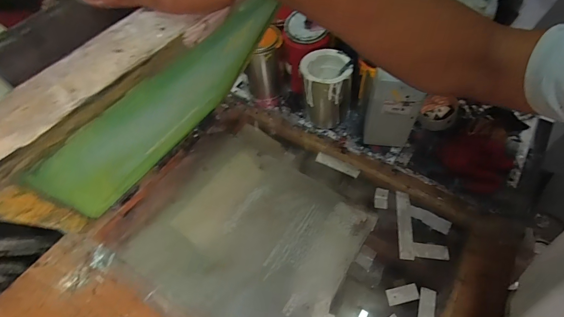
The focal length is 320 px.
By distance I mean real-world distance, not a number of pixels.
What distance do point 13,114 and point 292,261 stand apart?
18.82 inches

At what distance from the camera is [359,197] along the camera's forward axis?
646mm

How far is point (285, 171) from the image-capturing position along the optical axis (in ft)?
2.235

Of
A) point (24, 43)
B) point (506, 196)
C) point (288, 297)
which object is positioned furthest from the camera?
point (506, 196)

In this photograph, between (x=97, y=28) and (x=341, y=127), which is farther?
(x=341, y=127)

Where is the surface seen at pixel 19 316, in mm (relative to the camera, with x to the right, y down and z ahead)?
(-443, 269, 565)

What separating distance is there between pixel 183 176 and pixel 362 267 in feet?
1.357

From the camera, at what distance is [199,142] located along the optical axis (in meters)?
0.751

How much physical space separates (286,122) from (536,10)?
0.619 m

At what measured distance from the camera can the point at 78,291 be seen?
1.894 ft

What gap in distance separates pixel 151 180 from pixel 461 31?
0.625 meters

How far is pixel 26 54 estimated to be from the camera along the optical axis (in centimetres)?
23.3

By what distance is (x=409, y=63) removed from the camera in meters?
0.303

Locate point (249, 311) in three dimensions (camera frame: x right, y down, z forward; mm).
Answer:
(-53, 261, 539)

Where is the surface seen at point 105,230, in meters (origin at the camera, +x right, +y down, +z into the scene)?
(-0.342, 0.141, 0.639)

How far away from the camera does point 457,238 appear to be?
1.884 ft

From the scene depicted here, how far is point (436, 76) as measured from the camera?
0.309m

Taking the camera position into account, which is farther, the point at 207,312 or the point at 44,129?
the point at 207,312

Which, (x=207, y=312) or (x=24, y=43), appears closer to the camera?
(x=24, y=43)

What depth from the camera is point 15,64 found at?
230 millimetres

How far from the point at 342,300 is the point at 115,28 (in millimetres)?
507

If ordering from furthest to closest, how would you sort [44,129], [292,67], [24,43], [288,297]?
[292,67], [288,297], [24,43], [44,129]

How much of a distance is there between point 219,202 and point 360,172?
30.5cm
